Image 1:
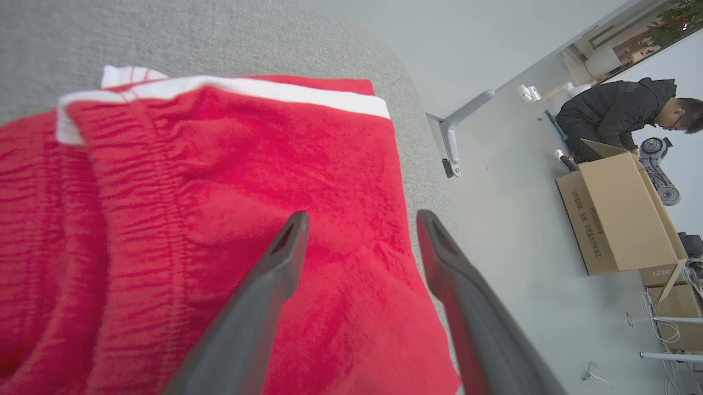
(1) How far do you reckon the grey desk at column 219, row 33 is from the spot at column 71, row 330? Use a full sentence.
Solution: The distance from the grey desk at column 219, row 33 to the spot at column 71, row 330 is 16.9 cm.
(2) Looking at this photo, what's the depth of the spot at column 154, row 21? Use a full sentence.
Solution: From the lens, the spot at column 154, row 21 is about 14.2 cm away.
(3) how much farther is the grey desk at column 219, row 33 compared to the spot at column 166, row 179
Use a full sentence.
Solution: From the camera, the grey desk at column 219, row 33 is more distant than the spot at column 166, row 179 by 8.6 cm.
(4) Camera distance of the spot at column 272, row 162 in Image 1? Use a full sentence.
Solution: The picture puts the spot at column 272, row 162 in Image 1 at a depth of 11.0 cm.
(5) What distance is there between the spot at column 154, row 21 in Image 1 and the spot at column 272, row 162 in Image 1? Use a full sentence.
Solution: The distance of the spot at column 154, row 21 in Image 1 from the spot at column 272, row 162 in Image 1 is about 11.6 cm.
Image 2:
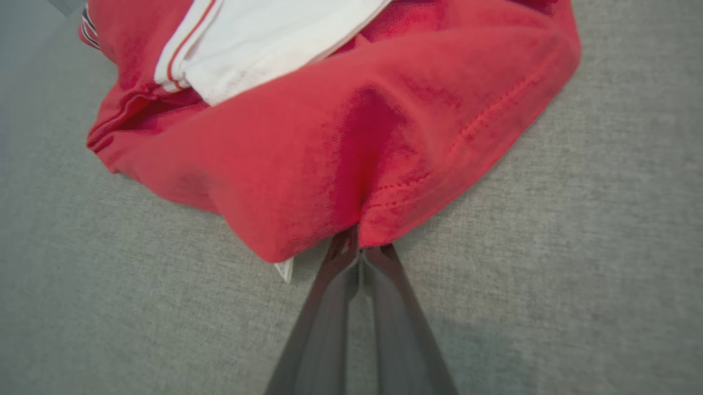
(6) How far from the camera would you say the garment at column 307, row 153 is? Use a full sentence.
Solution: The picture puts the garment at column 307, row 153 at a depth of 7.2 cm.
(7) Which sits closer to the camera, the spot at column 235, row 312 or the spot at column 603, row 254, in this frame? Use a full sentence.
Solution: Of the spot at column 603, row 254 and the spot at column 235, row 312, the one nearer the lens is the spot at column 603, row 254.
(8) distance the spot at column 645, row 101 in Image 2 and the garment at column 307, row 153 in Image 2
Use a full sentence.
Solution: The distance from the spot at column 645, row 101 in Image 2 to the garment at column 307, row 153 in Image 2 is 11.8 cm.
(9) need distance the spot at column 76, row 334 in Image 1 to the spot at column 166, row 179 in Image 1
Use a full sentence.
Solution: The distance separating the spot at column 76, row 334 in Image 1 and the spot at column 166, row 179 in Image 1 is roughly 4.7 cm.
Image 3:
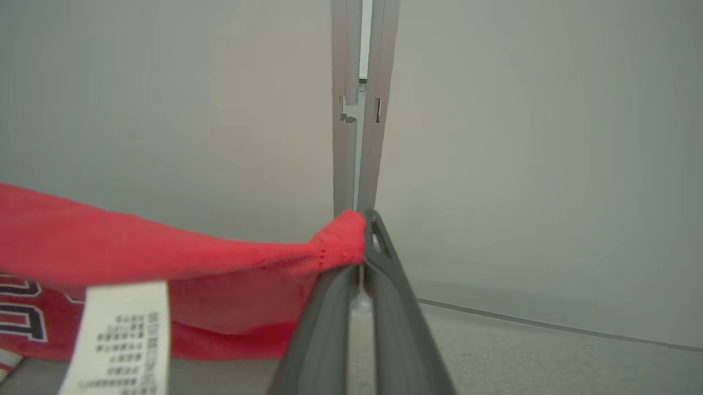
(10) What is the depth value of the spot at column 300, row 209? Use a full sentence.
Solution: The depth of the spot at column 300, row 209 is 51.9 cm.
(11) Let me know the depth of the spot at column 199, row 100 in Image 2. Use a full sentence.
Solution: The range from the camera to the spot at column 199, row 100 in Image 2 is 13.9 cm.
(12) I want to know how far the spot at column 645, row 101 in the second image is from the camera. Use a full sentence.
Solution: Relative to the camera, the spot at column 645, row 101 in the second image sits at a depth of 8.9 cm.
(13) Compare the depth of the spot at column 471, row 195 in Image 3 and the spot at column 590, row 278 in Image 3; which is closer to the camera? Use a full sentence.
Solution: Out of the spot at column 471, row 195 in Image 3 and the spot at column 590, row 278 in Image 3, closest to the camera is the spot at column 471, row 195 in Image 3.
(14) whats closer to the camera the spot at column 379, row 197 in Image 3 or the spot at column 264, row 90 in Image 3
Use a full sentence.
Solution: Between the spot at column 379, row 197 in Image 3 and the spot at column 264, row 90 in Image 3, the one that comes first in depth is the spot at column 264, row 90 in Image 3.
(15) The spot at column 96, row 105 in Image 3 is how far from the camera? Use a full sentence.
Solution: Relative to the camera, the spot at column 96, row 105 in Image 3 sits at a depth of 43.7 cm.
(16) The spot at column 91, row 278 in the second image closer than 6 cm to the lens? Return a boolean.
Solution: False
